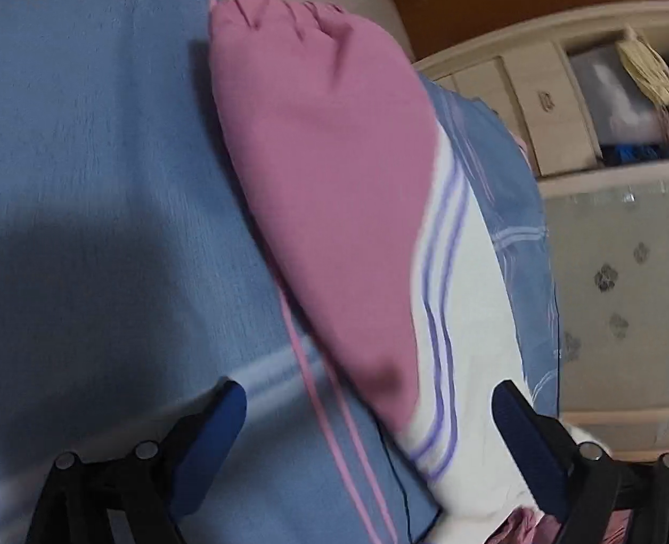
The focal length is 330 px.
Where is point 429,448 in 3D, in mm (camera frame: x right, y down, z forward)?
(56, 106, 171)

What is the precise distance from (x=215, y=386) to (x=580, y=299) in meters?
1.036

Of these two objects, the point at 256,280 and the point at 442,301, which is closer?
the point at 256,280

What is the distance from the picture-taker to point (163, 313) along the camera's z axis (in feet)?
0.353

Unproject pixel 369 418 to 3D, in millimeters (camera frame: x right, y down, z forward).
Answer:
(20, 85, 177)

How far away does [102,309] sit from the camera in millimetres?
91

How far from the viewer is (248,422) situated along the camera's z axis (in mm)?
123

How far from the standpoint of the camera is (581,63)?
2.144 ft

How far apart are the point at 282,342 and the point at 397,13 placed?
2.037 metres

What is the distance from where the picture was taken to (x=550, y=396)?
0.594m

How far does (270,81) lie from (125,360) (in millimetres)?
121

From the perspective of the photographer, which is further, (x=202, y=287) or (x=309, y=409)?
(x=309, y=409)

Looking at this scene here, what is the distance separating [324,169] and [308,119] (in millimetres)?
24

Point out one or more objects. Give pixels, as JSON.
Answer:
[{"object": "sheet", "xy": [75, 168]}]

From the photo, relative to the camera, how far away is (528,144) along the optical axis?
2.744ft

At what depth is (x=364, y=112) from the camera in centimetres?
15.5

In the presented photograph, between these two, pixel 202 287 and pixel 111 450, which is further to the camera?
pixel 202 287

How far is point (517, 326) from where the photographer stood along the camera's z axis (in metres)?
0.417
